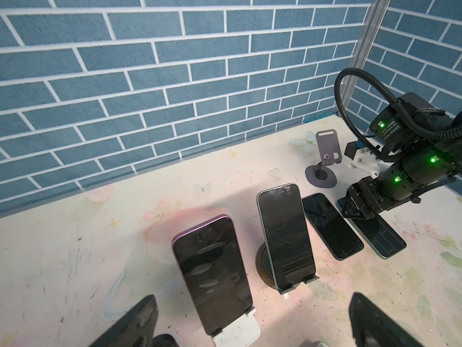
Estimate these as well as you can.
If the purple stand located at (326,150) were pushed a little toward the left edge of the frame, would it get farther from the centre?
no
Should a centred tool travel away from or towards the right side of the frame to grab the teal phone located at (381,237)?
towards
